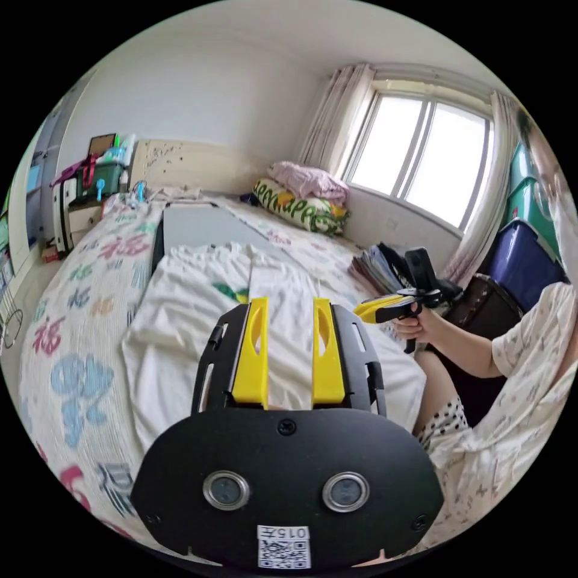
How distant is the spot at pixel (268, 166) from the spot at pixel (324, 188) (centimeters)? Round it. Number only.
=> 139
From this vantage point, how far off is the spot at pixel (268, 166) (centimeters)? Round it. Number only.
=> 224
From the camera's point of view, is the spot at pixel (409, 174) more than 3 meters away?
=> Nope.
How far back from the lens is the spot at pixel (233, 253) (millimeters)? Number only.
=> 667
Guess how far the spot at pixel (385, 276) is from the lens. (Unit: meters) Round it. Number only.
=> 0.82
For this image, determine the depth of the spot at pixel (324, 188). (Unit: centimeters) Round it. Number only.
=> 152
